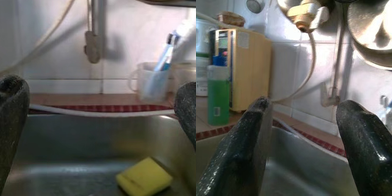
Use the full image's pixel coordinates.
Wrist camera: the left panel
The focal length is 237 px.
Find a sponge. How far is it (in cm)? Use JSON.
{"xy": [144, 179], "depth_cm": 48.4}
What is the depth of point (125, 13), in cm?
52.5
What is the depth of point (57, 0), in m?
0.512
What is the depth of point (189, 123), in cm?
9.2
